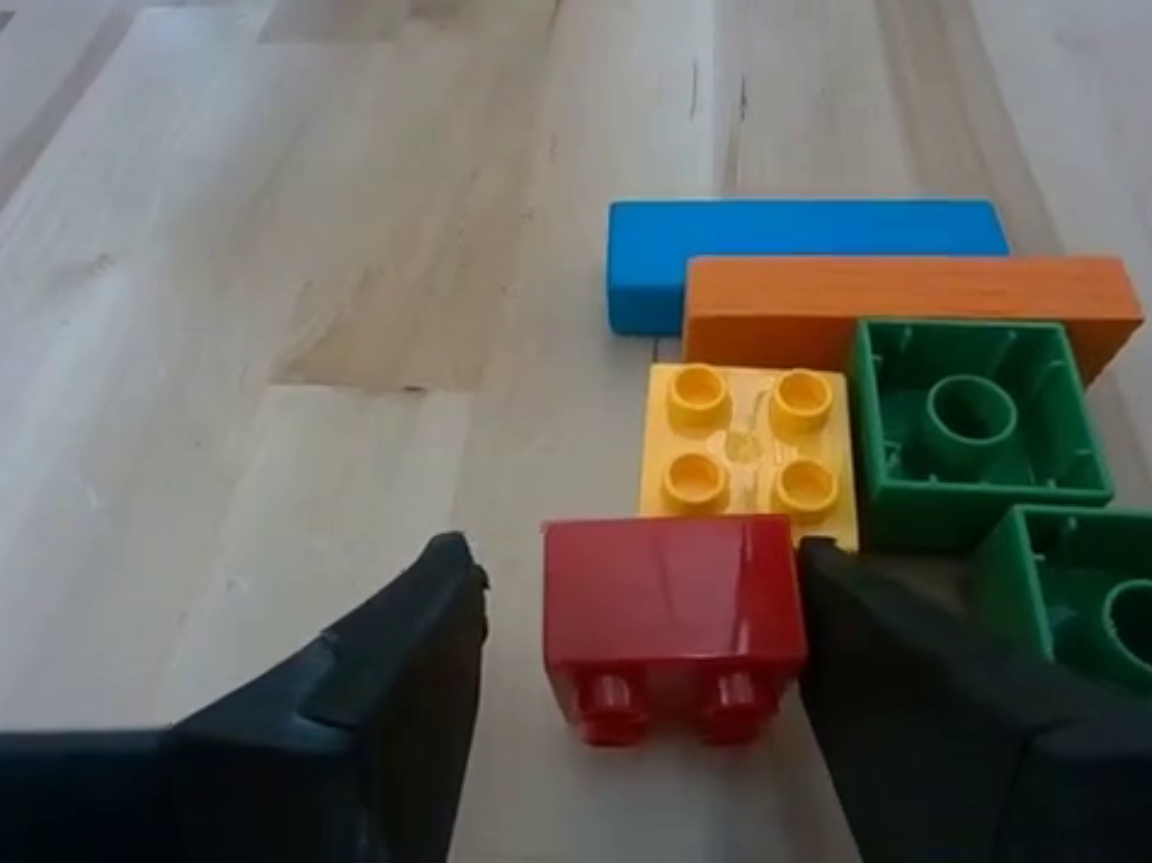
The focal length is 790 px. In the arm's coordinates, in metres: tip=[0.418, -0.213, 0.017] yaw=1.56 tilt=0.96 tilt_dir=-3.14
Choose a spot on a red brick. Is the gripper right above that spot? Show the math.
Red brick: pixel (670, 624)
Spot straight below the gripper: (639, 571)
Error right in the picture ≈ 0.002 m
Error up in the picture ≈ -0.013 m
Picture right, in the arm's axes = (cos(yaw), sin(yaw)) = (cos(1.56), sin(1.56)) = (0.011, 1.000)
Picture up, in the arm's axes = (-sin(yaw), cos(yaw)) = (-1.000, 0.011)
Move = error right · picture right + error up · picture up = 0.002 · (0.011, 1.000) + (-0.013) · (-1.000, 0.011) = (0.013, 0.002) m
Goal = tip + move = (0.418, -0.213) + (0.013, 0.002) = (0.431, -0.211) m
Distance to move = √(0.013² + 0.002²) = 0.013 m
Lined up (within 0.02 m)? 0.013 < 0.02, so yes
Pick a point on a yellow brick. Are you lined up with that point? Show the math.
Yellow brick: pixel (750, 447)
Spot straight below the gripper: (639, 571)
Error right in the picture ≈ 0.018 m
Error up in the picture ≈ 0.020 m
Picture right, in the arm's axes = (cos(yaw), sin(yaw)) = (cos(1.56), sin(1.56)) = (0.011, 1.000)
Picture up, in the arm's axes = (-sin(yaw), cos(yaw)) = (-1.000, 0.011)
Move = error right · picture right + error up · picture up = 0.018 · (0.011, 1.000) + 0.020 · (-1.000, 0.011) = (-0.020, 0.018) m
Goal = tip + move = (0.418, -0.213) + (-0.020, 0.018) = (0.398, -0.195) m
Distance to move = √((-0.020)² + 0.018²) = 0.027 m
Lined up (within 0.02 m)? 0.027 ≥ 0.02, so no
